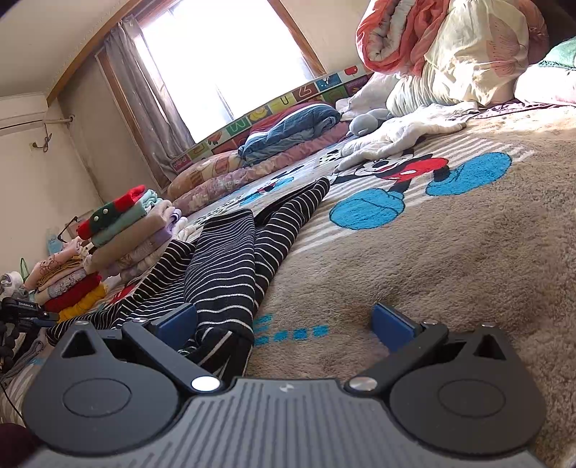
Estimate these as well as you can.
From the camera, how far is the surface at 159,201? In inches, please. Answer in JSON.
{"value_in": 28.2}

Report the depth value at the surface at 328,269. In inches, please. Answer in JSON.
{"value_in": 7.8}

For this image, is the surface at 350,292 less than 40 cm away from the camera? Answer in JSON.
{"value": true}

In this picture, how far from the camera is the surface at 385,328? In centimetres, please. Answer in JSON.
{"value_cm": 10.6}

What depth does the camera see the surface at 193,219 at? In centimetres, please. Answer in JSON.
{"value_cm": 121.8}

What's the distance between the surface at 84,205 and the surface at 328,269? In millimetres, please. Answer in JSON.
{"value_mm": 2607}

